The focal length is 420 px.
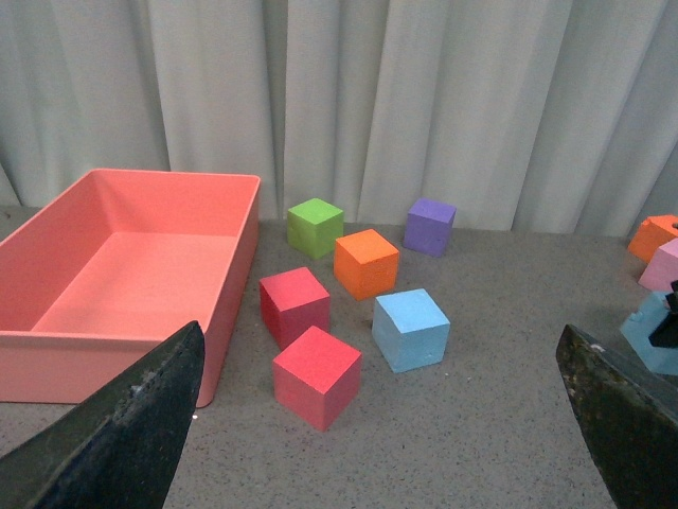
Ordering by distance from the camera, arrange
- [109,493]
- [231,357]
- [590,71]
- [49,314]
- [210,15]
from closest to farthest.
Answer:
1. [109,493]
2. [231,357]
3. [49,314]
4. [210,15]
5. [590,71]

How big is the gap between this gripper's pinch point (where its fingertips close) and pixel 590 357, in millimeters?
45

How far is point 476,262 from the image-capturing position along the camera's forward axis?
2.111 ft

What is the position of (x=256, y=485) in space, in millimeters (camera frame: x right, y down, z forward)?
(-67, 183, 343)

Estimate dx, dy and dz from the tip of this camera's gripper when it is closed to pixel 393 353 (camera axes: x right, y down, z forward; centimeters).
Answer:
(4.8, 7.9, 34.4)

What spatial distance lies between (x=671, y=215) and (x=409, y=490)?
27.38 inches

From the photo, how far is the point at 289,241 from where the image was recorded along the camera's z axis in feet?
2.134

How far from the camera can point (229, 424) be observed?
387 mm

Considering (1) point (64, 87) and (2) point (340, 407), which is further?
(1) point (64, 87)

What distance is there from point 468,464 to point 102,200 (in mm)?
588

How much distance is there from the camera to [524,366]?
47.0 centimetres

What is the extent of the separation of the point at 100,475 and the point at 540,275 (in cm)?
65.7

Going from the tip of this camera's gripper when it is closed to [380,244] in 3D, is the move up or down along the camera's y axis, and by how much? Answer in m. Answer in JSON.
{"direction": "up", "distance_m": 0.040}

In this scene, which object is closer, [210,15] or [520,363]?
[520,363]

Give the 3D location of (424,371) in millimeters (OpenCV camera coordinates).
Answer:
(92, 119, 456)

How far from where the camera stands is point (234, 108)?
62.2cm

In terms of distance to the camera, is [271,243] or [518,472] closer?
[518,472]

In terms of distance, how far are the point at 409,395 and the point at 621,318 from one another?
0.330 m

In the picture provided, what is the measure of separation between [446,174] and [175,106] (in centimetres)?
43.0

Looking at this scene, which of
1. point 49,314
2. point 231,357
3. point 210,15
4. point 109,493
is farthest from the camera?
point 210,15

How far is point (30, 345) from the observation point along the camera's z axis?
34.0 cm

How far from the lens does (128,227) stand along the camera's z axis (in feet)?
2.132

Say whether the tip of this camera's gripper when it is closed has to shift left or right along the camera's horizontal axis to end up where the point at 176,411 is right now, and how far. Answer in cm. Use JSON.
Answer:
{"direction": "left", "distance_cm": 4.3}

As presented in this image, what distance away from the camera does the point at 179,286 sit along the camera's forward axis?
1.810 ft

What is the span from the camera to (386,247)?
0.547 meters

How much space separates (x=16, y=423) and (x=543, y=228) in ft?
2.517

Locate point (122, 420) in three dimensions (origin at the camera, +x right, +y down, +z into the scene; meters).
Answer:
(-0.035, 0.026, 0.068)
